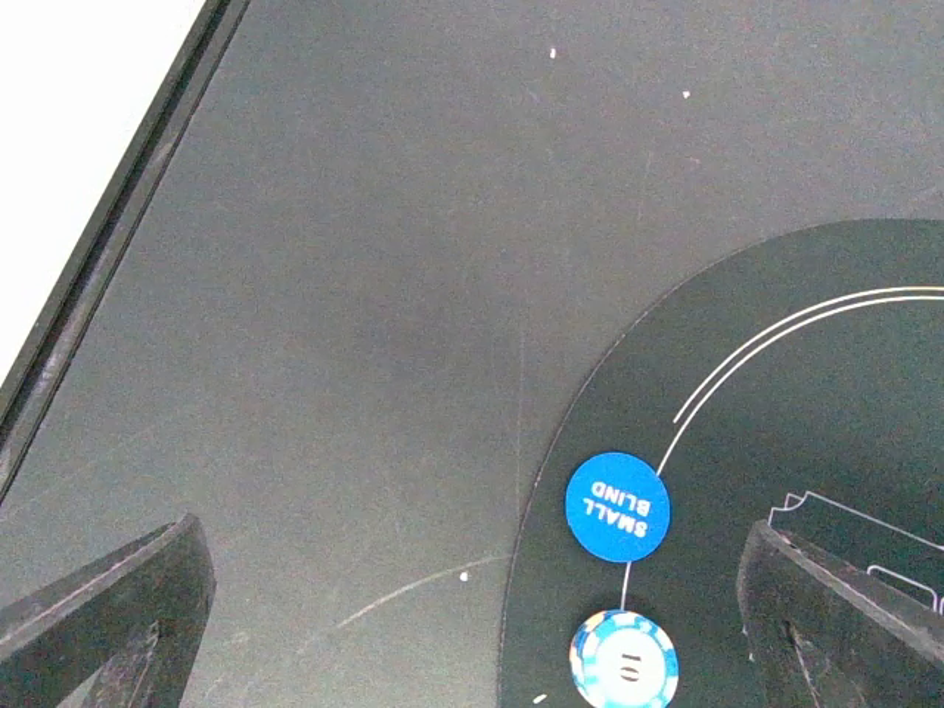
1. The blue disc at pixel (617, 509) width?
about 48 mm
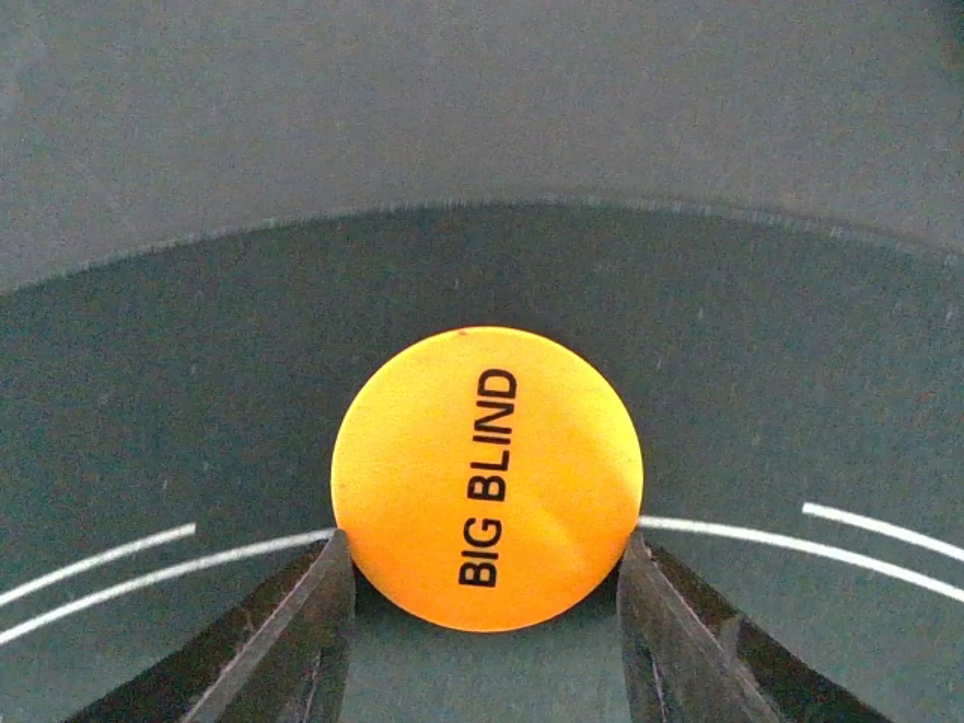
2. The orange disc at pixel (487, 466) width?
about 47 mm
